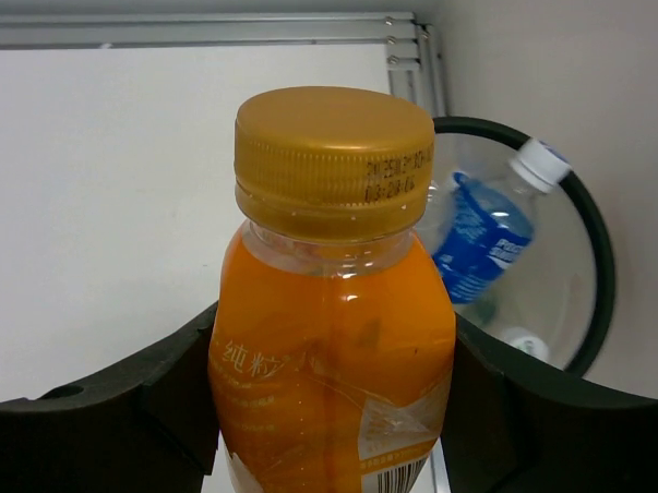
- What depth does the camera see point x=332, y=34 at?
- 56.1 cm
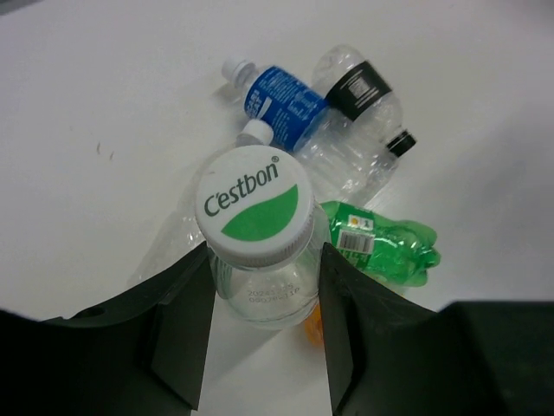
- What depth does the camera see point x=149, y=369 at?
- 7.2 cm
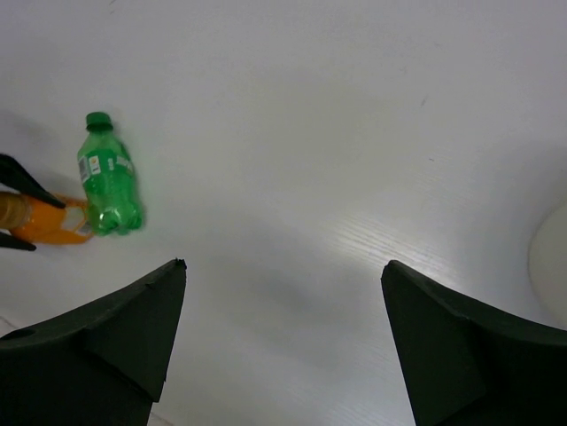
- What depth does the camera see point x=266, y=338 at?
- 41.1 cm
